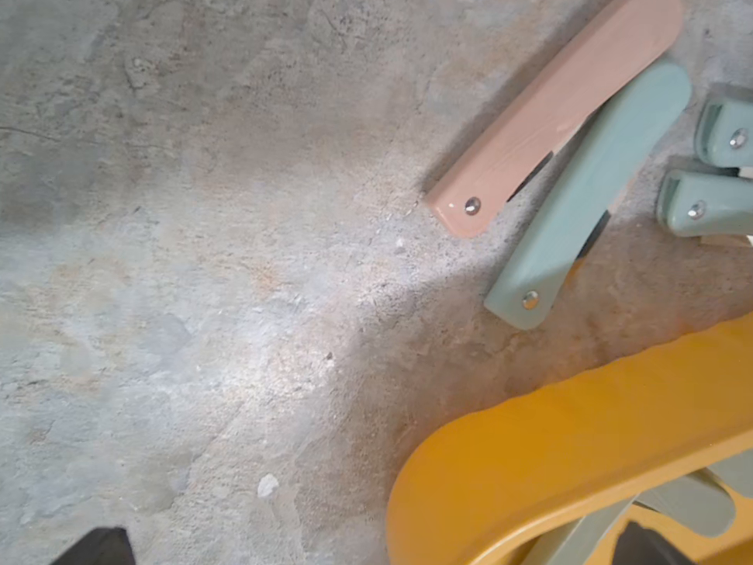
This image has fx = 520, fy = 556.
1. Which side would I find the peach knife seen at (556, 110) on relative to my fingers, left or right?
right
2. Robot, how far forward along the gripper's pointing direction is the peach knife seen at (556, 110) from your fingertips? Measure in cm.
about 10 cm
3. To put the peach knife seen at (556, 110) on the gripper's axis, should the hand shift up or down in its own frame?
up
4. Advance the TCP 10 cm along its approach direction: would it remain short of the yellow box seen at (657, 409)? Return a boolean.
false
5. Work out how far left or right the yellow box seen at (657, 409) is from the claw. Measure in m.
0.09 m right
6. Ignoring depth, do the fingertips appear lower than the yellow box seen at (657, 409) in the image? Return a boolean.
true
